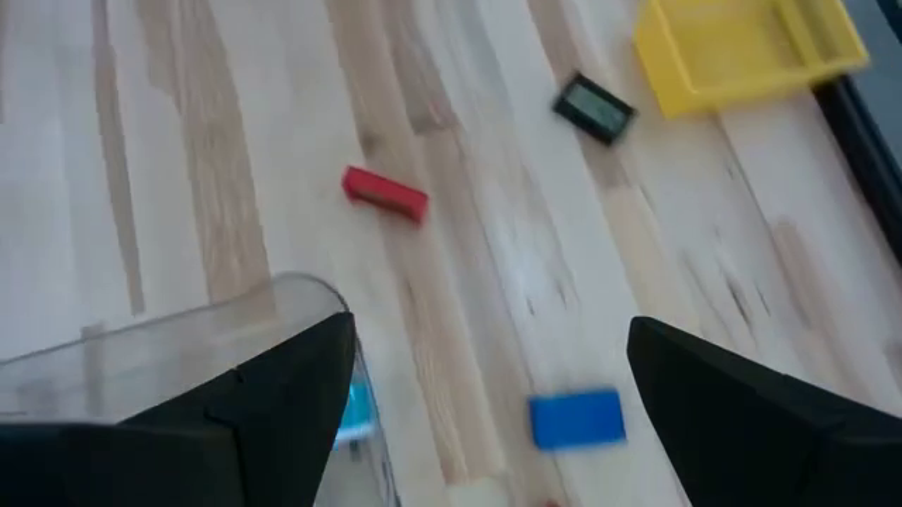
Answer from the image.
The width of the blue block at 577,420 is 37 mm.
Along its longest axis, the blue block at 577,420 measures 64 mm.
